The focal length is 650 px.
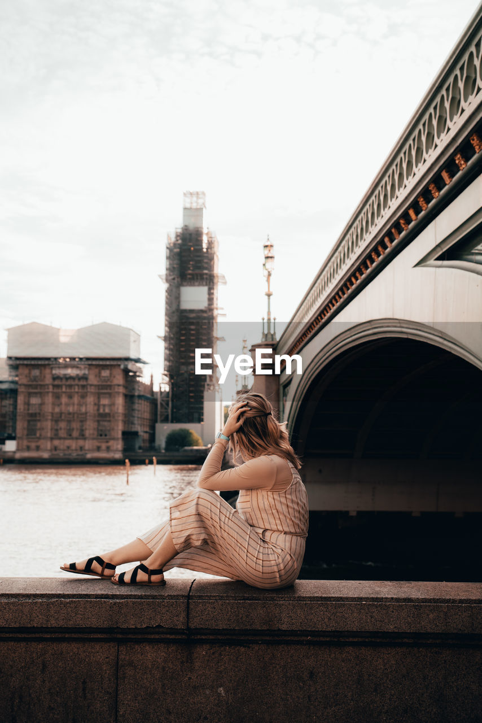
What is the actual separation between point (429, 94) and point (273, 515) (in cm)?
314

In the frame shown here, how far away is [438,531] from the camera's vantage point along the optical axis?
1614 centimetres

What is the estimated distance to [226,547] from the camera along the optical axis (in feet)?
9.85

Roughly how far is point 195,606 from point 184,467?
49829 mm

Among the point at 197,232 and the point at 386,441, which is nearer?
the point at 386,441

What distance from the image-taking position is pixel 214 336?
251 feet

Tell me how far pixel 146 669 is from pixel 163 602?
0.31 m

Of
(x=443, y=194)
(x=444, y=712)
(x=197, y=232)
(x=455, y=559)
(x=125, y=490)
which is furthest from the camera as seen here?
(x=197, y=232)

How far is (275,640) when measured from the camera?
112 inches

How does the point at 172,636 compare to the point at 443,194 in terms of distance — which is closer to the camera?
the point at 172,636

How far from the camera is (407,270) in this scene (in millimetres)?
5207

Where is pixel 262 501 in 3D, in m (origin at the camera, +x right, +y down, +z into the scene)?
(0.10, 0.66, 3.06)

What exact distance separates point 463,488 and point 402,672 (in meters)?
14.0

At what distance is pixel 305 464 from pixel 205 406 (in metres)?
60.1

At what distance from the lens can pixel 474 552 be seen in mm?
14812

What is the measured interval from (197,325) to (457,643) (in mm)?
72327

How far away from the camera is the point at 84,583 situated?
3.14 metres

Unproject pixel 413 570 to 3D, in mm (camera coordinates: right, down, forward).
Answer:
(3558, 4303, 13344)

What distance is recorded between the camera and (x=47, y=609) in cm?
288

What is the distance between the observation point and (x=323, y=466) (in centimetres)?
1616

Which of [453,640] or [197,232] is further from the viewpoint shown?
[197,232]

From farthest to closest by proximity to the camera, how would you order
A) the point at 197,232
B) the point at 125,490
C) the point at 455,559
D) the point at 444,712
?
the point at 197,232
the point at 125,490
the point at 455,559
the point at 444,712

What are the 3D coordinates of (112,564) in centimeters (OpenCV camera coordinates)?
(-64, 101, 321)
